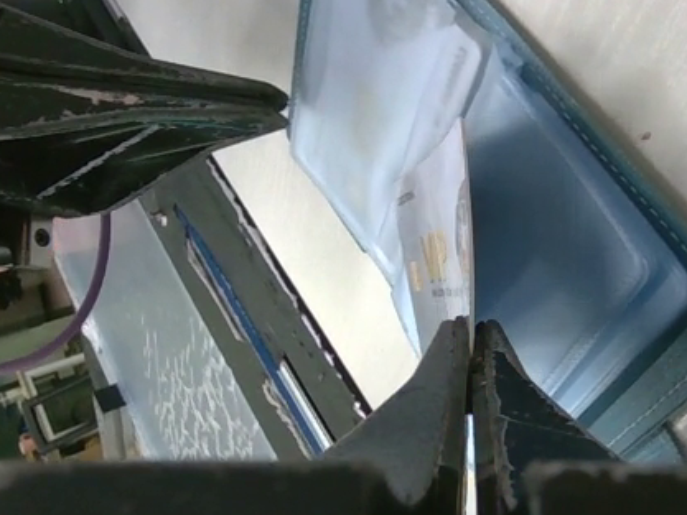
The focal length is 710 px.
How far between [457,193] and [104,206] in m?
0.15

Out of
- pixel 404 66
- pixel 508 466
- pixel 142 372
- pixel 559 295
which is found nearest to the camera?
pixel 508 466

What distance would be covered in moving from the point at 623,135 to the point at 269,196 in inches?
7.61

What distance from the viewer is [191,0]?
320 millimetres

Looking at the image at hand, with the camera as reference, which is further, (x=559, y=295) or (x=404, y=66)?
(x=404, y=66)

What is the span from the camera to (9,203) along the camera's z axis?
0.784 ft

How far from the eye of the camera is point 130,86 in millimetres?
214

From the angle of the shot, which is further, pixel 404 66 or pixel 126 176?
pixel 126 176

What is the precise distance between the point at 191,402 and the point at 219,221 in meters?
0.21

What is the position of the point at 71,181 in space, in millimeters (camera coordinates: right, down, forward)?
(-84, -24, 244)

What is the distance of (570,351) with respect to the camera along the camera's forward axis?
15.0cm

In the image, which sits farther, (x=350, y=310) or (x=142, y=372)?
(x=142, y=372)

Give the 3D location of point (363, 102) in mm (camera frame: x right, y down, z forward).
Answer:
(6, -44, 204)

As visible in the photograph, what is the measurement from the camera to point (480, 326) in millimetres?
136

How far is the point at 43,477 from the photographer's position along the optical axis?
37 millimetres

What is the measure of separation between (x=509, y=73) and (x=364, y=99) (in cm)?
6.2

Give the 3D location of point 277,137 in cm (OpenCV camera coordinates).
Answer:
(-2.4, -4.6, 28.2)

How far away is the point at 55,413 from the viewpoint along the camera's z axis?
14.984 feet

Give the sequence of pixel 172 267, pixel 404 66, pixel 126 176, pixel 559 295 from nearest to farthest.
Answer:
1. pixel 559 295
2. pixel 404 66
3. pixel 126 176
4. pixel 172 267

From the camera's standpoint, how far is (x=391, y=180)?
0.20 metres

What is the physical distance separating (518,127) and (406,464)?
0.10 meters

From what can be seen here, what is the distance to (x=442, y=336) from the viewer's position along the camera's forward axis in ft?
0.42

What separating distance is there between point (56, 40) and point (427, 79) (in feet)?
0.34
